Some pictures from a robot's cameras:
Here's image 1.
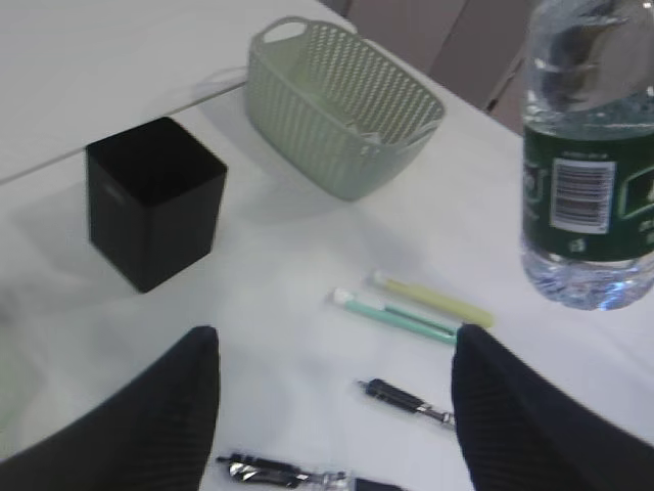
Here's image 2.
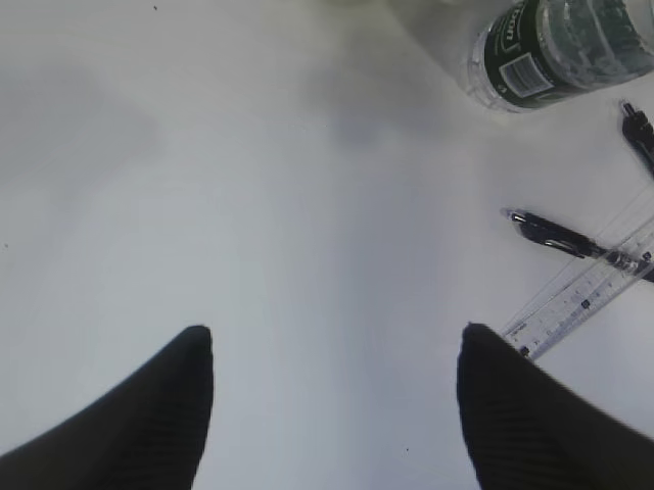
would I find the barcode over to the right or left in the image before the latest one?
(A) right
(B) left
A
